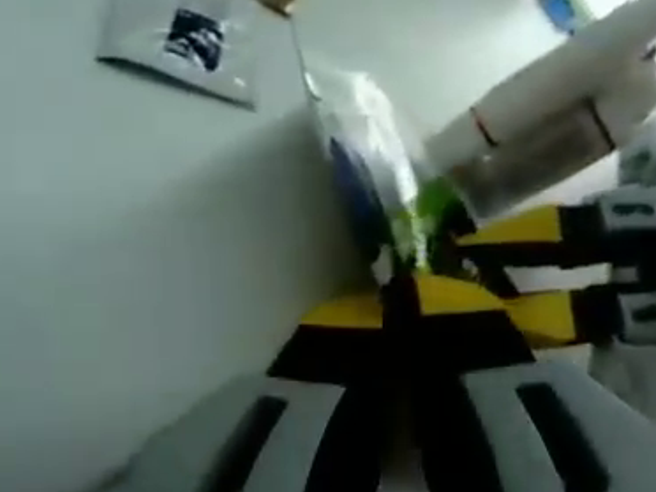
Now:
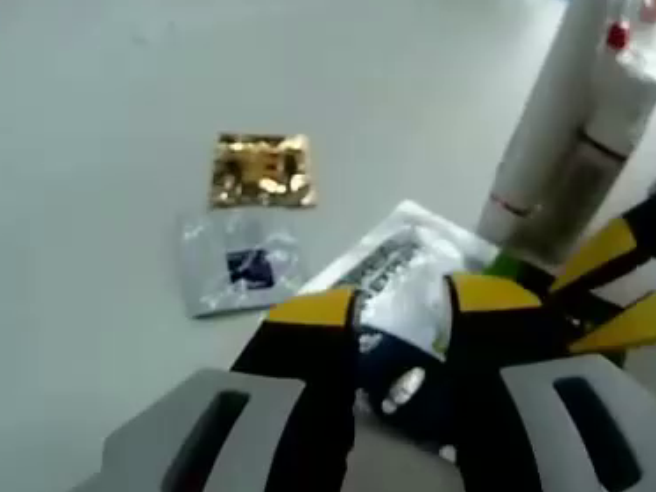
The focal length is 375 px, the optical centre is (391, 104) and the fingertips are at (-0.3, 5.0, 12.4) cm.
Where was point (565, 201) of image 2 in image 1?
[536, 157]
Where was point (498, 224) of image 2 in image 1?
[456, 144]
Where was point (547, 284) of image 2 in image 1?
[471, 232]
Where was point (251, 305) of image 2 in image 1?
[177, 78]
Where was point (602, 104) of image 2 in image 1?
[617, 94]
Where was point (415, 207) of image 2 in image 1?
[375, 86]
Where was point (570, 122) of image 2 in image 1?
[581, 92]
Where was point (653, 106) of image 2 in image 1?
out of view
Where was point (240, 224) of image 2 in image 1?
out of view
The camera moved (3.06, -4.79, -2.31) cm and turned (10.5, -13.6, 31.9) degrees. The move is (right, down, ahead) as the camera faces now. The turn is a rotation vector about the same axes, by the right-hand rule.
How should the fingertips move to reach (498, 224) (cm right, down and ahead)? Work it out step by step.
In image 1: (456, 144)
Lens distortion: small
Without the rotation = (456, 144) rotated by (-10.5, 13.6, -31.9) degrees = (585, 147)
Shift in x = 585 - 498 = 87 px
Pixels from centre = 585 - 391 = 194 px
Depth = (focal length * move right - pixels from centre * move ahead) / shift = (375 * 3.06 - 194 * (-2.31)) / 87 = (1147.5 - (-448.14)) / 87 = 1595.64 / 87 = 18.3 cm
Right of the camera ~ 5.6 cm
Down from the camera ~ 6.3 cm
Offset = (right, down, depth) - fingertips = (5.6, 6.3, 18.3) - (-0.3, 5.0, 12.4) = (5.9, 1.3, 5.9) cm
Between the fingers? no
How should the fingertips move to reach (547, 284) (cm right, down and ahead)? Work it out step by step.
In image 1: (471, 232)
Lens distortion: too large to triangulate
Estimated depth ~ 17.5 cm
Right of the camera ~ 8.6 cm
Down from the camera ~ 9.9 cm
Offset = (right, down, depth) - fingertips = (8.6, 9.9, 17.5) - (-0.3, 5.0, 12.4) = (8.9, 4.9, 5.1) cm
Between the fingers? no
